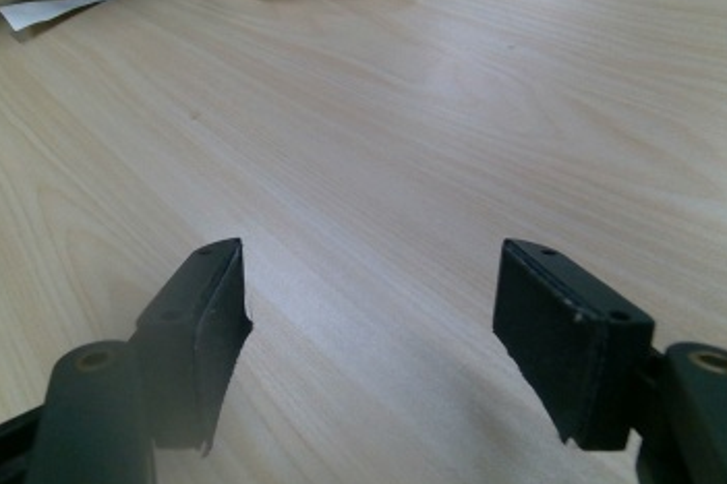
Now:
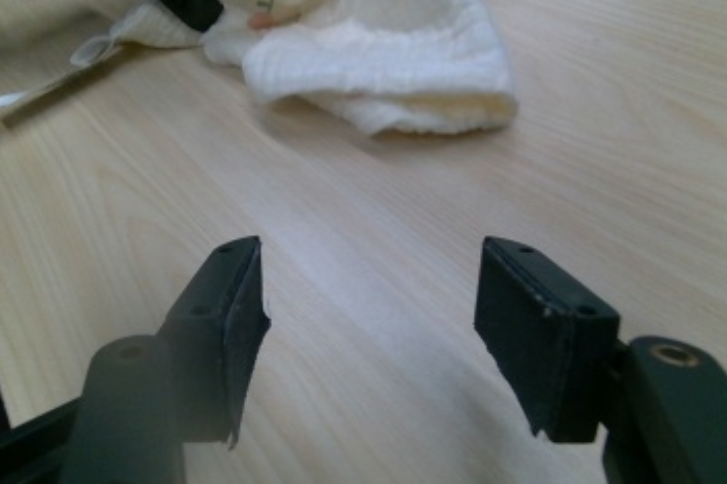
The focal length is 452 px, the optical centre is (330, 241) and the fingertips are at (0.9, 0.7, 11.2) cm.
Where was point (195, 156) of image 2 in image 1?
[134, 168]
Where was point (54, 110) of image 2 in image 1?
out of view
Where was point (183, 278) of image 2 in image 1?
[126, 288]
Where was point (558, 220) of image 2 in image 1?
[475, 211]
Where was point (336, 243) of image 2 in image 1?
[272, 244]
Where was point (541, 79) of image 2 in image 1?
[461, 83]
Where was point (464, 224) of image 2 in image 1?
[390, 219]
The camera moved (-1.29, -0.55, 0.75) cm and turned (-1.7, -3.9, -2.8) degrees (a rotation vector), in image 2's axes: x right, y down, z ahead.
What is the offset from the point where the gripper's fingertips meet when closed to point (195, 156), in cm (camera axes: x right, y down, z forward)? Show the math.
Same point in image 1: (134, 168)
Lens distortion: small
With the camera's turn undone = (134, 168) rotated by (1.7, 3.9, 2.8) degrees = (173, 148)
Disparity in x = 173 - 195 = -22 px
Pixels from centre = 173 - 330 = -157 px
Depth = (focal length * move right - pixels from centre * move ahead) / disparity = (452 * (-1.29) - (-157) * 0.75) / (-22) = (-583.08 - (-117.75)) / (-22) = -465.33 / (-22) = 21.2 cm
Right of the camera = (x - centre x) * depth / focal length = (195 - 330) * 21.2 / 452 = -6.3 cm
Down from the camera = (y - centre y) * depth / focal length = (156 - 241) * 21.2 / 452 = -4.0 cm
From the fingertips = (right, down, depth) - fingertips = (-6.3, -4.0, 21.2) - (0.9, 0.7, 11.2) = (-7.2, -4.7, 10.0) cm
Would closing now pinch that exact spot? no
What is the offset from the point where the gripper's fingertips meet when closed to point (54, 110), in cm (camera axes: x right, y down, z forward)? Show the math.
Same point in image 1: out of view, so can't triangulate
Estimated depth ≈ 25.8 cm
Right of the camera ≈ -15.9 cm
Down from the camera ≈ -7.6 cm
From the fingertips = (right, down, depth) - fingertips = (-15.9, -7.6, 25.8) - (0.9, 0.7, 11.2) = (-16.8, -8.3, 14.6) cm
Would closing now pinch that exact spot? no
